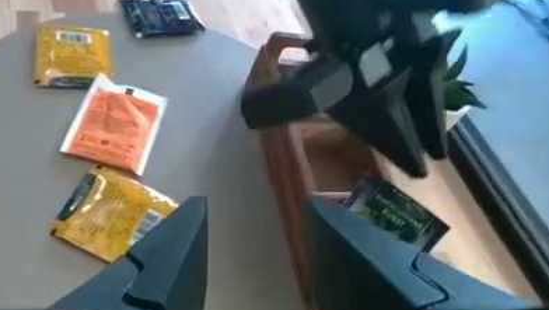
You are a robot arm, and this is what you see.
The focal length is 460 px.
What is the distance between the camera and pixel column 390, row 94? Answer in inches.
About 9.8 in.
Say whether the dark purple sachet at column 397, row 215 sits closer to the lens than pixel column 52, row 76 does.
Yes
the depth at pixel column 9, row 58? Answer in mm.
Close to 358 mm.
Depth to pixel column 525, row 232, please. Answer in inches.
Looks like 17.3 in.
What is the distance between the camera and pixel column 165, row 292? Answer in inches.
2.4 in, roughly.
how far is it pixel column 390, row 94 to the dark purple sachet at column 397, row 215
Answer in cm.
That's roughly 7.4 cm.
